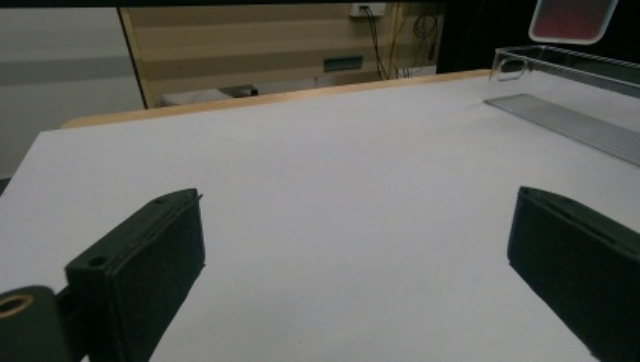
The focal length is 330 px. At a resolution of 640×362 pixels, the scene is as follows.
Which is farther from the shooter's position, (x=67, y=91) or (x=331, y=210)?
(x=67, y=91)

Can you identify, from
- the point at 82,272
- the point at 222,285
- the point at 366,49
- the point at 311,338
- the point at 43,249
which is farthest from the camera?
the point at 366,49

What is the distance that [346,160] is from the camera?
0.324 metres

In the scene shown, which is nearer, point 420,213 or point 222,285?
point 222,285

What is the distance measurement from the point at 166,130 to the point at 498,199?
348 mm

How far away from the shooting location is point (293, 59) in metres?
1.489

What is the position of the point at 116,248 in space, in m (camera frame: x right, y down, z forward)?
(-0.039, 0.013, 0.062)

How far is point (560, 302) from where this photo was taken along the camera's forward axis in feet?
0.256

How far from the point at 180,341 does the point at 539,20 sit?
1.612ft

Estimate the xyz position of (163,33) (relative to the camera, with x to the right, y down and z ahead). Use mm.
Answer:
(-593, -558, 1232)

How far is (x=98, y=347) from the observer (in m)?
0.059

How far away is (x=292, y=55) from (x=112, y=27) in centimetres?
69.0

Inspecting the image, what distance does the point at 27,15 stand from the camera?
1033 millimetres

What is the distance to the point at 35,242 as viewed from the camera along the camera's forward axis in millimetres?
221

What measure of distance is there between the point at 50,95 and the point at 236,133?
1.194 meters

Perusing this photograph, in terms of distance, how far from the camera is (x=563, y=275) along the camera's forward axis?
0.077 metres

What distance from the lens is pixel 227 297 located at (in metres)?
0.188

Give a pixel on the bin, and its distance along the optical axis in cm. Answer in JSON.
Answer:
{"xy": [559, 113], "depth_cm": 43.7}
